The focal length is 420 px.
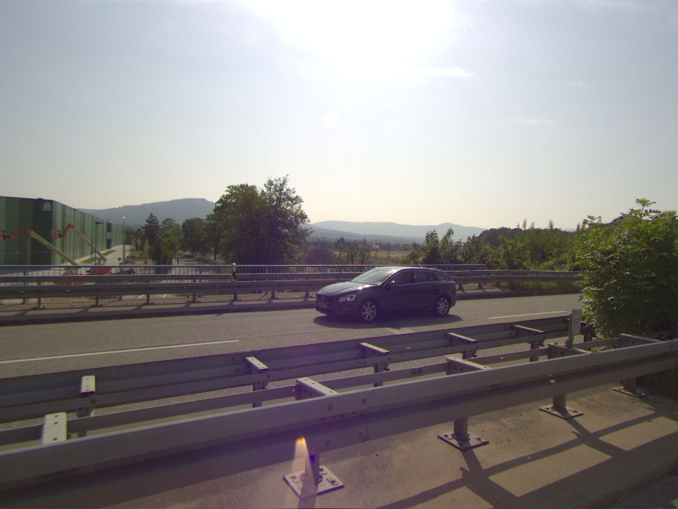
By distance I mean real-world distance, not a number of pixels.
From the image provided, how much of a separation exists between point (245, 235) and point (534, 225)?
3284 centimetres

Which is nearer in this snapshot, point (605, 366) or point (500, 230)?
point (605, 366)

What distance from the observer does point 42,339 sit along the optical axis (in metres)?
7.90

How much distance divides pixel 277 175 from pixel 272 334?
40.7 m

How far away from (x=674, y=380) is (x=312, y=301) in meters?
10.4

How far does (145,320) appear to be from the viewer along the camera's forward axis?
1043 cm

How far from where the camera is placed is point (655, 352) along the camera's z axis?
438 cm

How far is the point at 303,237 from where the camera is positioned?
51.0 metres

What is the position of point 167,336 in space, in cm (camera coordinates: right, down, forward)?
(-355, 162, 849)

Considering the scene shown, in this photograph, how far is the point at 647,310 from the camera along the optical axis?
557cm

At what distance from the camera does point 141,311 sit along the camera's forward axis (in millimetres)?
11206

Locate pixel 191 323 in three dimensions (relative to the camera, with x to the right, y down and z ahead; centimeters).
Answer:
(-359, 162, 1004)

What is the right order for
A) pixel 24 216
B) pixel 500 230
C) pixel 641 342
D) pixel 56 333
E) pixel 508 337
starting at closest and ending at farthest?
1. pixel 641 342
2. pixel 508 337
3. pixel 56 333
4. pixel 500 230
5. pixel 24 216

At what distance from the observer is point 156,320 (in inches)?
401

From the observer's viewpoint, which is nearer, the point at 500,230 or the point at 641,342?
the point at 641,342

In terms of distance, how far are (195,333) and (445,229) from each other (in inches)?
908

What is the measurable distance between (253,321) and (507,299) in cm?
1097

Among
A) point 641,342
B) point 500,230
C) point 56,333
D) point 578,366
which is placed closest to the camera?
point 578,366

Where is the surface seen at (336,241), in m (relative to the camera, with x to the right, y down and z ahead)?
(-0.17, -0.72, 24.31)

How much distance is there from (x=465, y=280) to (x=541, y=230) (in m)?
40.2

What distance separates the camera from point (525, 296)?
18.4m

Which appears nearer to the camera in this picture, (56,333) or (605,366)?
(605,366)

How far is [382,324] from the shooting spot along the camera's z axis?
10.5m
